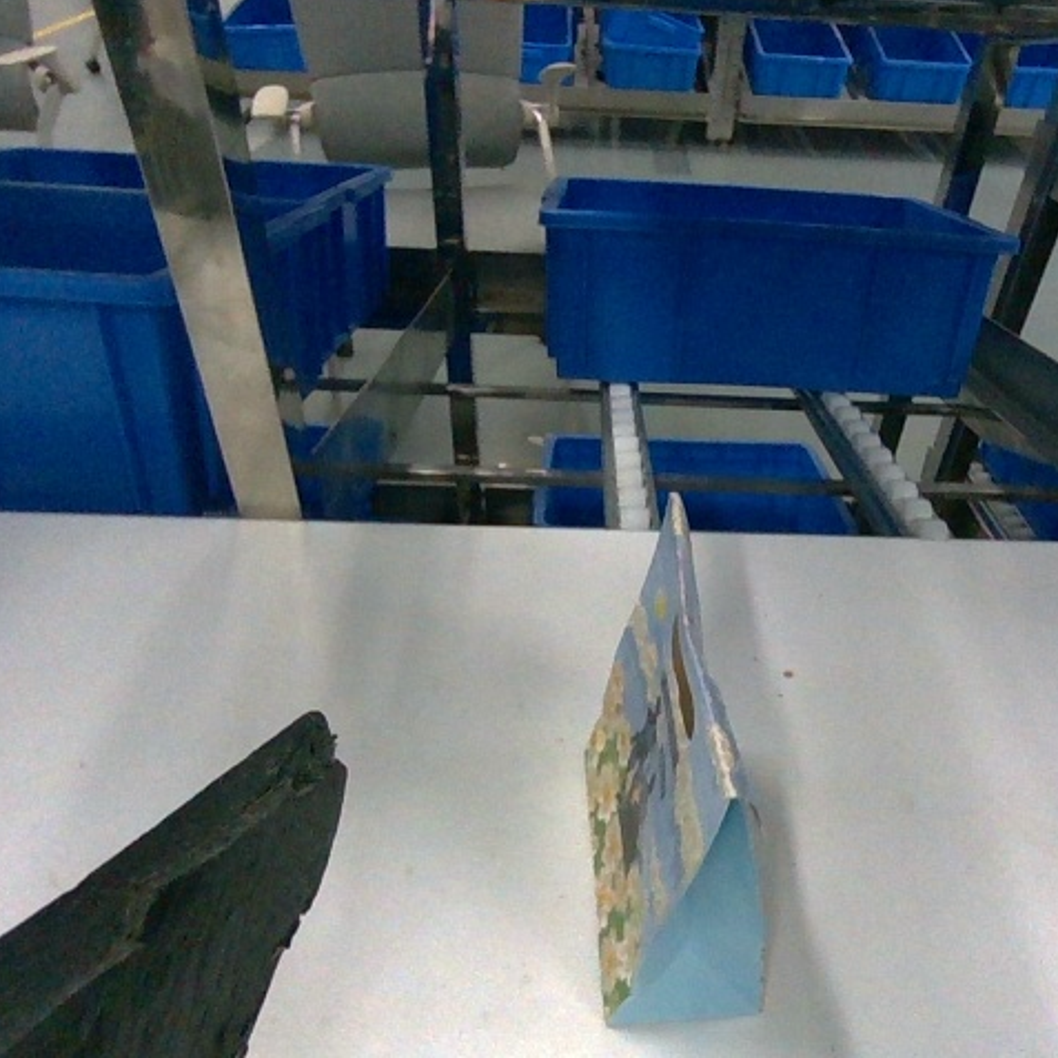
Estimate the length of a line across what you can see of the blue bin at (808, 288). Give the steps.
True size ≈ 44.2 cm
Edge pixels: (548, 277), (984, 297)
Size in the image = √((984 − 548)² + (297 − 277)²) = 436 px
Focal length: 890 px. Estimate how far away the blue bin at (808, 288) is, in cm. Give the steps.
Depth = focal length × true size ÷ size in the image = 890 × 44.2 ÷ 436 = 90.2 cm
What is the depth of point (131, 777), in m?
0.389
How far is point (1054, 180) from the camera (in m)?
1.045
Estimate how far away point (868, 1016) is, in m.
0.324
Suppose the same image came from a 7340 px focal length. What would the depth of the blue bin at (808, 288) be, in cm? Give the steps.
Depth = focal length × true size ÷ size in the image = 7340 × 44.2 ÷ 436 = 744.1 cm
